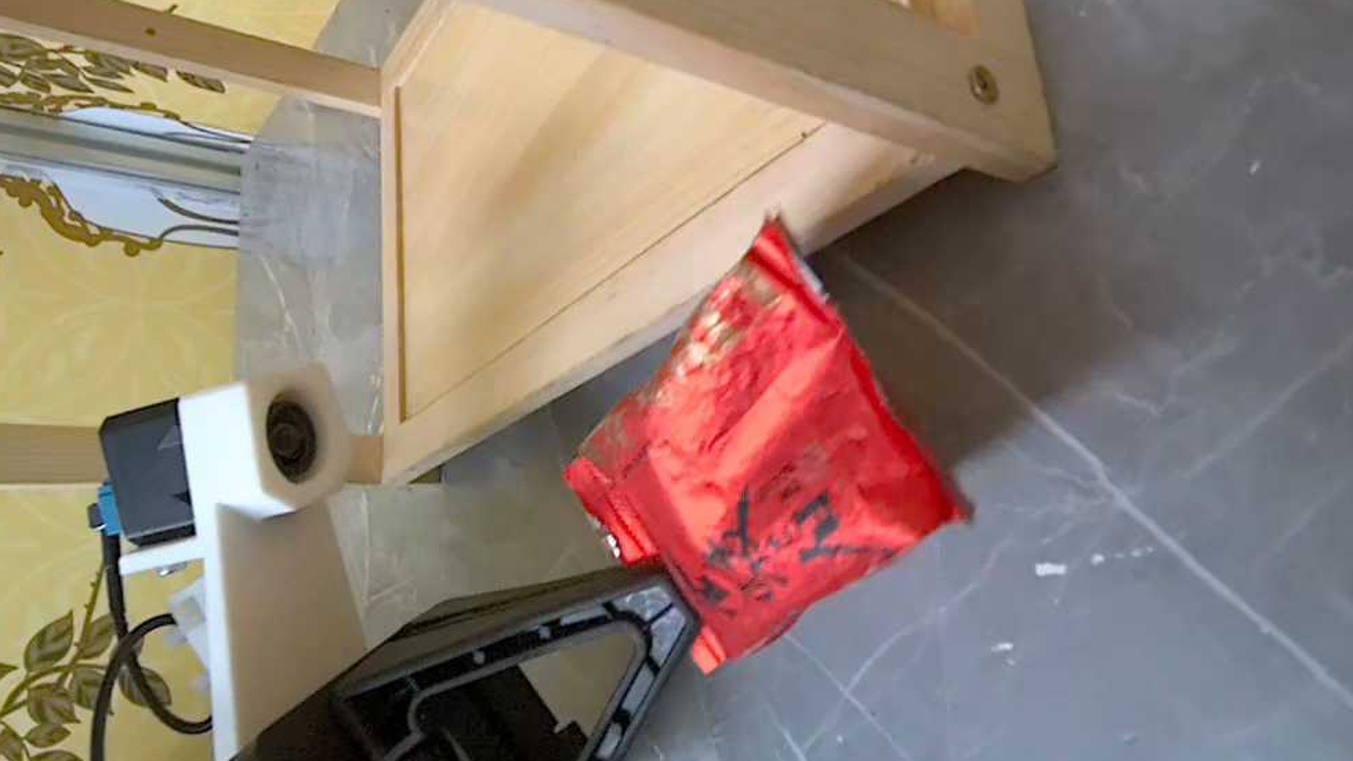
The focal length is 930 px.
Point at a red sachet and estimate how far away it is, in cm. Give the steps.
Pixel: (758, 478)
Endpoints: (672, 350), (832, 592)
Apparent size = √((832 − 672)² + (592 − 350)²) = 290 px
Actual size ≈ 5.1 cm
Distance from the camera = focal length × actual size ÷ apparent size = 930 × 5.1 ÷ 290 = 16.4 cm
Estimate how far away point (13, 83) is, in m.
0.715
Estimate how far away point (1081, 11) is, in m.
0.180
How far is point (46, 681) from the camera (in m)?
0.700
